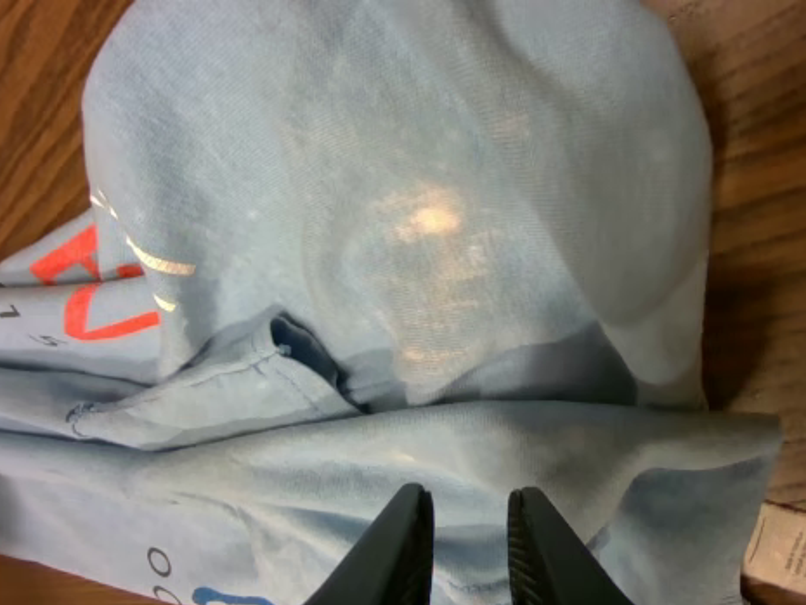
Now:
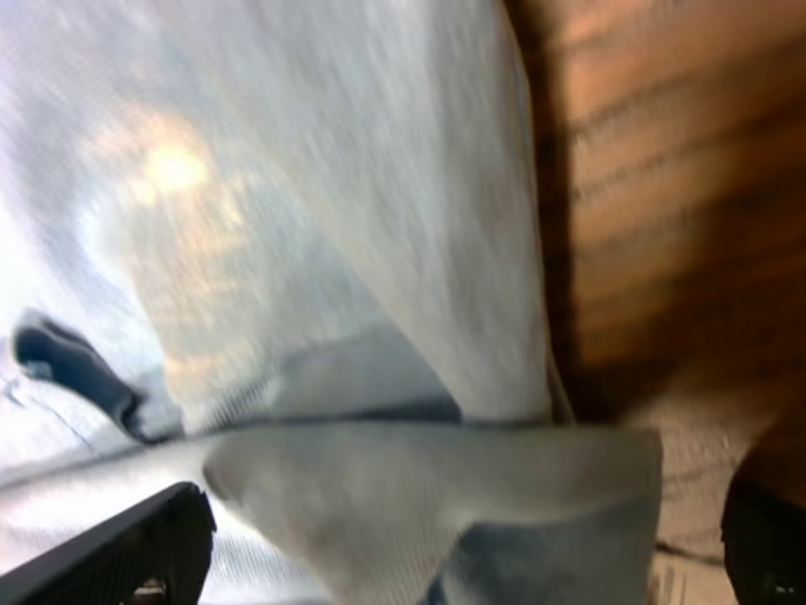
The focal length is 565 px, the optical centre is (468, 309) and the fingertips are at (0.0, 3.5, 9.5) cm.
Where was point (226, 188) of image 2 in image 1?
[474, 237]
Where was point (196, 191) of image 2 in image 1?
[450, 237]
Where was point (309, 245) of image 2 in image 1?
[531, 279]
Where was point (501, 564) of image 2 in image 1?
[653, 498]
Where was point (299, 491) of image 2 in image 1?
[530, 446]
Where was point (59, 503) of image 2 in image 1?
[298, 450]
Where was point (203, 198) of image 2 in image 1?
[455, 242]
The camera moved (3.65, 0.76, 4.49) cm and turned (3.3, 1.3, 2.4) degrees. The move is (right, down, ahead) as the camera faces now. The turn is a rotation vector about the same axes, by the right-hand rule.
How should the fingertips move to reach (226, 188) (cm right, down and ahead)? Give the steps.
In image 1: (474, 237)
Lens distortion: small
Corrected for the turn = (474, 237) rotated by (-3.3, -1.3, -2.4) degrees = (459, 270)
Parallax in x = 459 - 226 = 233 px
Pixels from centre = 459 - 468 = -9 px
Depth = (focal length * move right - pixels from centre * move ahead) / parallax = (565 * 3.65 - (-9) * 4.49) / 233 = (2062.25 - (-40.41)) / 233 = 2102.66 / 233 = 9.0 cm
Right of the camera = (x - centre x) * depth / focal length = (226 - 468) * 9.0 / 565 = -3.9 cm
Down from the camera = (y - centre y) * depth / focal length = (188 - 309) * 9.0 / 565 = -1.9 cm
Offset = (right, down, depth) - fingertips = (-3.9, -1.9, 9.0) - (0.0, 3.5, 9.5) = (-3.9, -5.4, -0.5) cm
Between the fingers? no
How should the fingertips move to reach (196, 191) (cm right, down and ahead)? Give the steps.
In image 1: (450, 237)
Lens distortion: small
Corrected for the turn = (450, 237) rotated by (-3.3, -1.3, -2.4) degrees = (435, 271)
Parallax in x = 435 - 196 = 239 px
Pixels from centre = 435 - 468 = -33 px
Depth = (focal length * move right - pixels from centre * move ahead) / parallax = (565 * 3.65 - (-33) * 4.49) / 239 = (2062.25 - (-148.17)) / 239 = 2210.42 / 239 = 9.2 cm
Right of the camera = (x - centre x) * depth / focal length = (196 - 468) * 9.2 / 565 = -4.4 cm
Down from the camera = (y - centre y) * depth / focal length = (191 - 309) * 9.2 / 565 = -1.9 cm
Offset = (right, down, depth) - fingertips = (-4.4, -1.9, 9.2) - (0.0, 3.5, 9.5) = (-4.4, -5.4, -0.3) cm
Between the fingers? no
